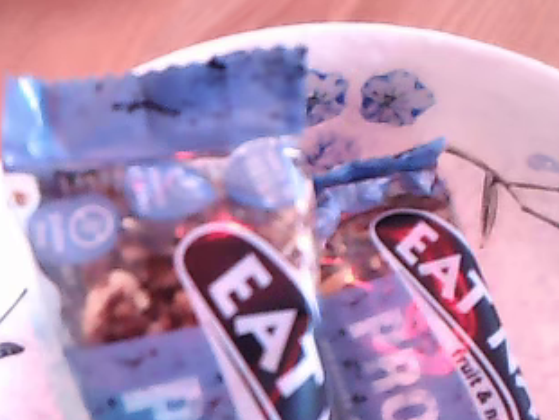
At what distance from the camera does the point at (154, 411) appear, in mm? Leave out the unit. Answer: 107
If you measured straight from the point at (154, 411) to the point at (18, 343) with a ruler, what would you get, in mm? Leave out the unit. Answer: 77
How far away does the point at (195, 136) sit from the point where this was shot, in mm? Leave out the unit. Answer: 113
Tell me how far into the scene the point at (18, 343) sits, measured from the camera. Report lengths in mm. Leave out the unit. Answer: 173
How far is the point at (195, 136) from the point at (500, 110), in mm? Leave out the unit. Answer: 87
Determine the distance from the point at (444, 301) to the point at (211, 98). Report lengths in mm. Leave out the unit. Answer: 78
